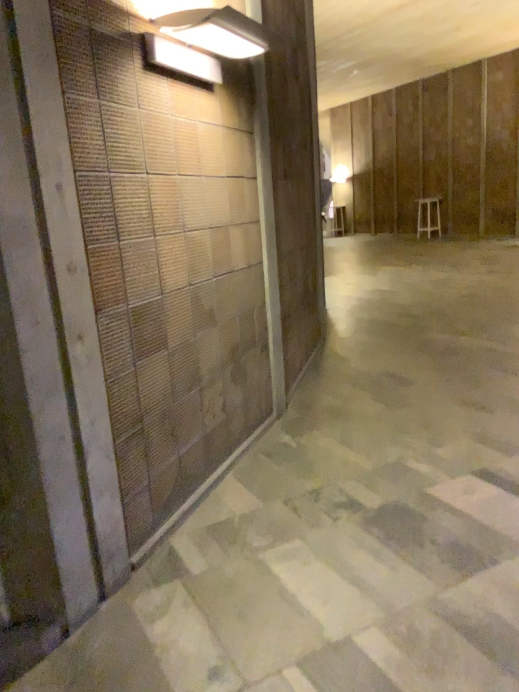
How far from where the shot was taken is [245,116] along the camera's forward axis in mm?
3328

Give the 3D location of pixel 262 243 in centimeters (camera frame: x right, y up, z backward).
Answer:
(2, 60, -355)

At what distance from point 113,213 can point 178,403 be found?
3.01 feet

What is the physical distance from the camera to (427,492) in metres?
2.78

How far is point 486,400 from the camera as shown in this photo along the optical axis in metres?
3.94

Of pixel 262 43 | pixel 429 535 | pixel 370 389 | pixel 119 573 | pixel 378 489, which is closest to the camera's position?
pixel 119 573

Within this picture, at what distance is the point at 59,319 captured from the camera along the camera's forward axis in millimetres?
1887

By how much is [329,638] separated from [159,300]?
1457 mm

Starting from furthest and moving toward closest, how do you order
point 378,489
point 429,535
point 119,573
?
point 378,489 → point 429,535 → point 119,573

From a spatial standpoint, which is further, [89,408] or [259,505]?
[259,505]

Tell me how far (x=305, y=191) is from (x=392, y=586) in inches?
141

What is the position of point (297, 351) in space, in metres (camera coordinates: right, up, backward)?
(0.32, -0.11, -4.65)

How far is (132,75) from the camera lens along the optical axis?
7.32 feet

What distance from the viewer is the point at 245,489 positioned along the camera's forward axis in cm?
293

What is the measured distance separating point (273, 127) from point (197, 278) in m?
1.83

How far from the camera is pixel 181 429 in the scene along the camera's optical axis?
265 cm

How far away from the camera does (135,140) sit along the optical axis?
2.26 m

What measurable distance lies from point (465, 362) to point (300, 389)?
147cm

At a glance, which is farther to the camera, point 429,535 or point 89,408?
point 429,535

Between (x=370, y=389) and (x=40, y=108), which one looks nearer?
(x=40, y=108)

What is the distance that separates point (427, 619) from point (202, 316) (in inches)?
64.3

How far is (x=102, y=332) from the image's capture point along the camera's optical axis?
212 centimetres

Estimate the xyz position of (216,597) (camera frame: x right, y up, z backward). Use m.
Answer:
(-0.16, -0.97, -2.12)
